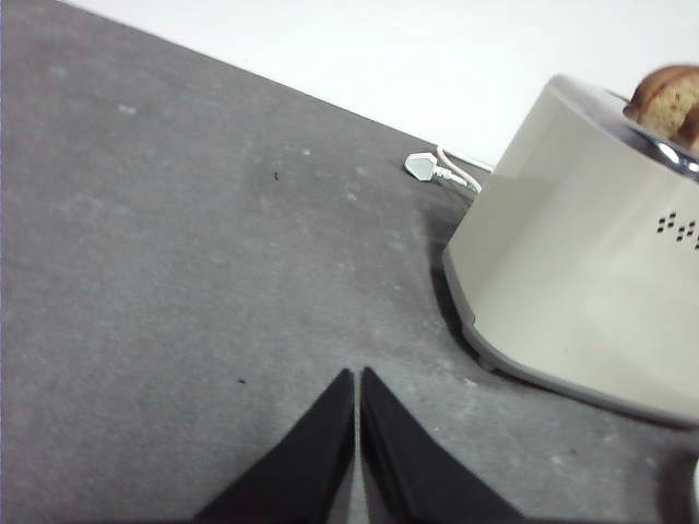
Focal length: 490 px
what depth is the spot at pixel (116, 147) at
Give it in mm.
393 mm

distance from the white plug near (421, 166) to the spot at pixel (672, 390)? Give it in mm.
362 mm

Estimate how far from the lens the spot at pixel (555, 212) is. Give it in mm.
302 mm

